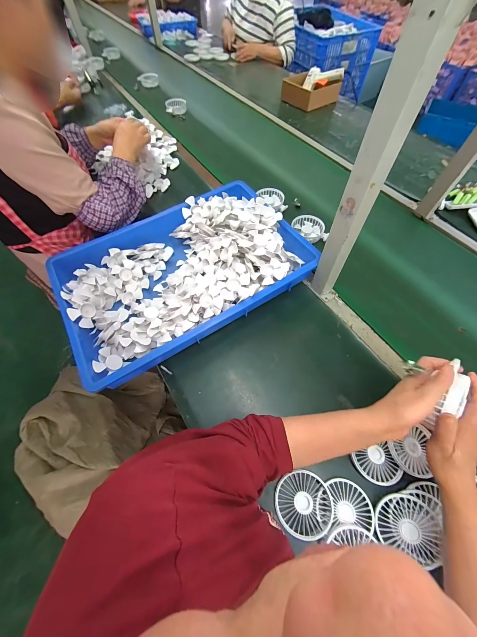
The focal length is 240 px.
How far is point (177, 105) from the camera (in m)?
1.04
